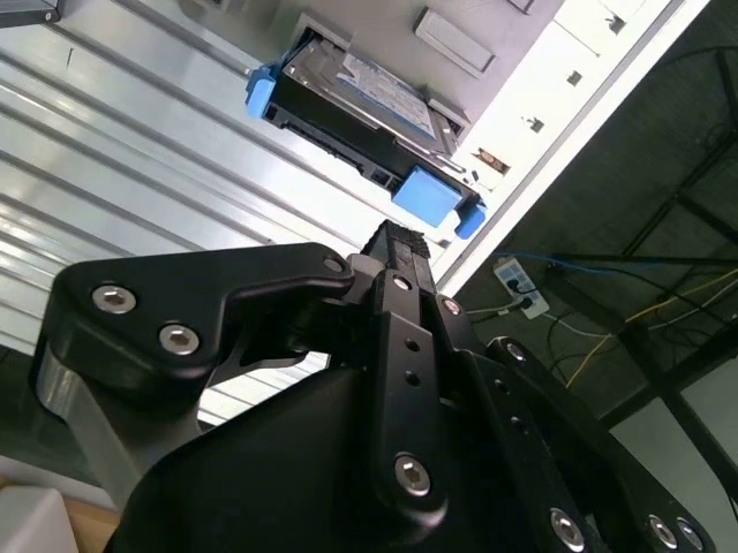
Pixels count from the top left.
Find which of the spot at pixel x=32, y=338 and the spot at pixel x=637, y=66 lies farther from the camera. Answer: spot at pixel x=32, y=338
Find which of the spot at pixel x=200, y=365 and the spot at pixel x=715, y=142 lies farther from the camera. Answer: spot at pixel x=715, y=142
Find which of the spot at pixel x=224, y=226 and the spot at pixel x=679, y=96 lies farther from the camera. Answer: spot at pixel x=679, y=96
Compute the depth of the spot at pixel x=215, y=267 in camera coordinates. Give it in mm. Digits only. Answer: 93
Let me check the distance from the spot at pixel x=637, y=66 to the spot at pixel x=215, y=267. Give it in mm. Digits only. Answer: 349
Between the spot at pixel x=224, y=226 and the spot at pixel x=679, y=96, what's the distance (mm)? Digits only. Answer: 1199
